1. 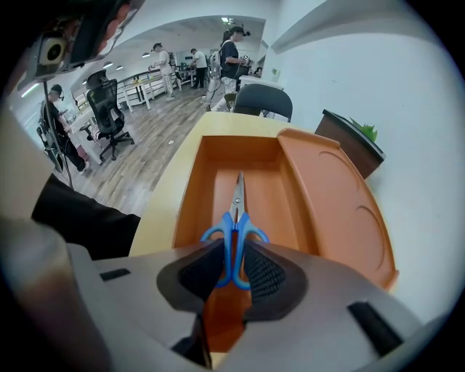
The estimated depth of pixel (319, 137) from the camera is 0.160 m.
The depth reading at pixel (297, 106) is 0.858 m.
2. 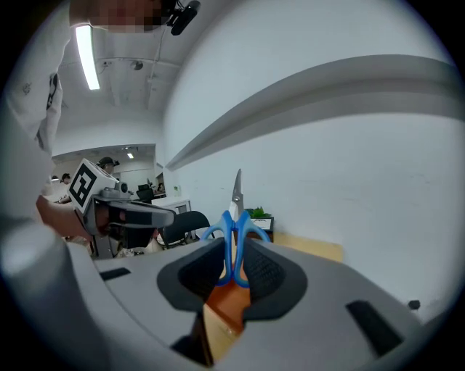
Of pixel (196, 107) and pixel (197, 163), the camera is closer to pixel (196, 107).
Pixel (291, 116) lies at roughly 0.475 m from the camera.
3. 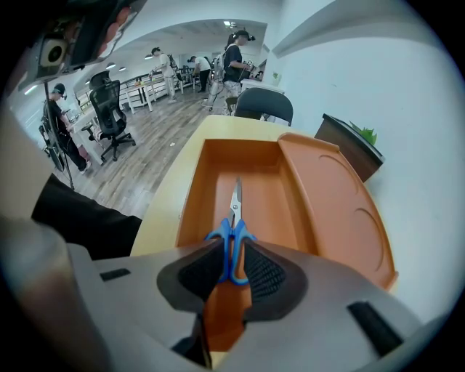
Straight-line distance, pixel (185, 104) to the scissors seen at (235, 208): 3.558 m.
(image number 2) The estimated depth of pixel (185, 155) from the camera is 1.698 m.
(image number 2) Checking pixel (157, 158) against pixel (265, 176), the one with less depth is pixel (265, 176).
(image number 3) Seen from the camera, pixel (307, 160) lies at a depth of 0.146 m.
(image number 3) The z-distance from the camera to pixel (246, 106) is 0.749 m.
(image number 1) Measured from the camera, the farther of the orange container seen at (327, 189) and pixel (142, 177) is pixel (142, 177).
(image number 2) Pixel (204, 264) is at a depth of 0.067 m.
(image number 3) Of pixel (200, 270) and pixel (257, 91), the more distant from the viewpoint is pixel (257, 91).
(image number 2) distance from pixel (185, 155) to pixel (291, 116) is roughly 1.654 m
